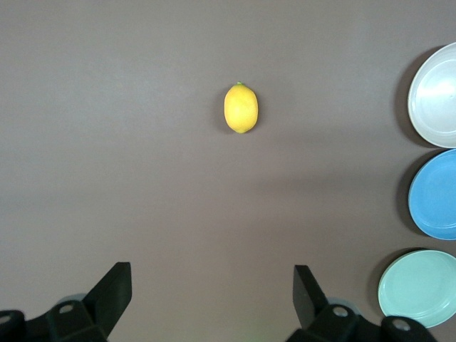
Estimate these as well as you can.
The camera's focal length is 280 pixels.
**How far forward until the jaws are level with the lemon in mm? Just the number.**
340

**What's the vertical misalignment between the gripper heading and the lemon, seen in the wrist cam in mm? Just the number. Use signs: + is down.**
-158

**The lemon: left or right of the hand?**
right

